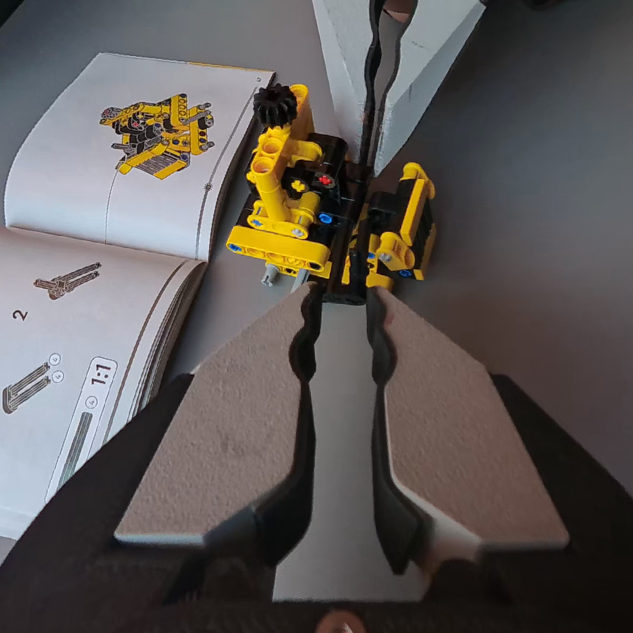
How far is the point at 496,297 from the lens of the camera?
18.4 cm

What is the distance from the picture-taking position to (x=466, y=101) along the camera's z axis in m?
0.226

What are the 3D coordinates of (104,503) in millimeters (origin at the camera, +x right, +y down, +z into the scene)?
(-32, 29, 70)

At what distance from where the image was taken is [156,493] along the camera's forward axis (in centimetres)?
7.1

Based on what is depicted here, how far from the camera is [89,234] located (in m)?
0.213

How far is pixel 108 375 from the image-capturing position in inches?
6.68

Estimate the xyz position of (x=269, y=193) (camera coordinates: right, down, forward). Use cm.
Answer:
(-1.5, -4.1, 15.2)

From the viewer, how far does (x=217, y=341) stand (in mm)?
189

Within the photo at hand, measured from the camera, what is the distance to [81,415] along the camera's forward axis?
167mm

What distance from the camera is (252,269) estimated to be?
201 millimetres

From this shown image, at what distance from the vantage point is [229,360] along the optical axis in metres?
0.100

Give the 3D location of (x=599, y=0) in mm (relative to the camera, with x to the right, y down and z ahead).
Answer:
(159, -176, 244)
